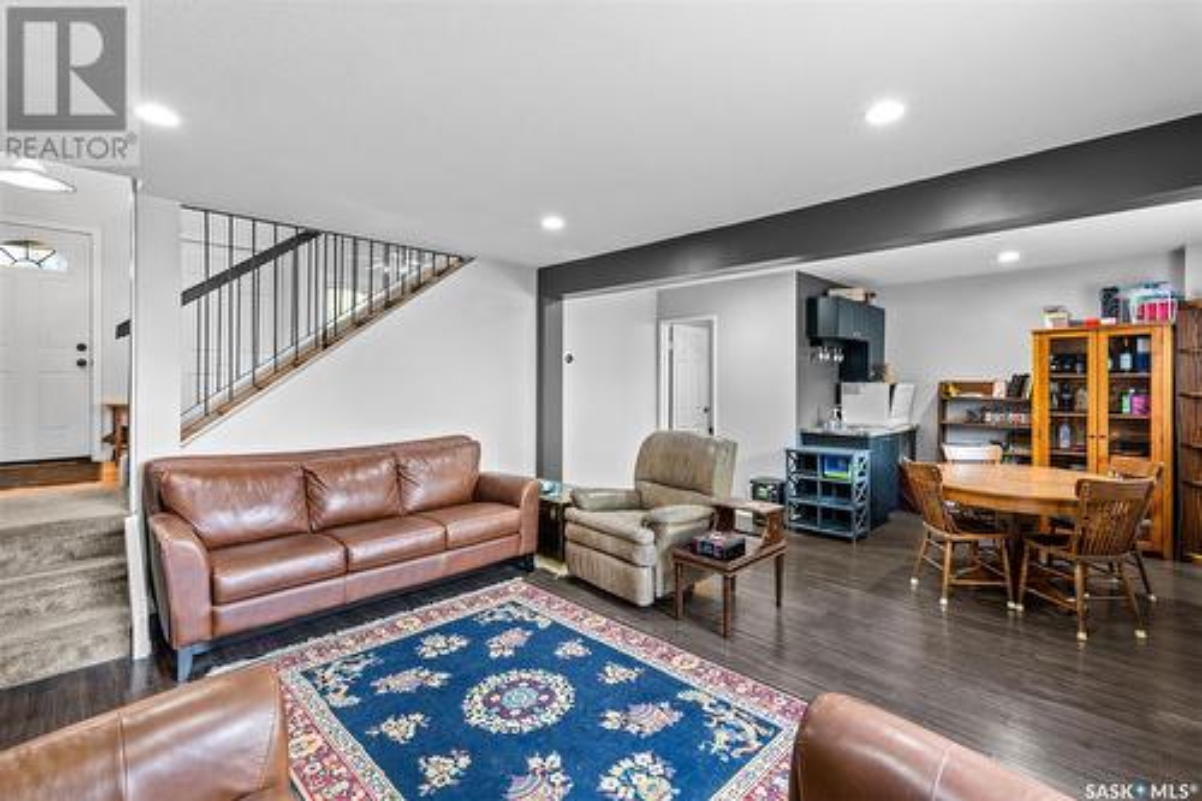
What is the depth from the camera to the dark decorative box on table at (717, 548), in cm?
323.2
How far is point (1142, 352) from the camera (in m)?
4.707
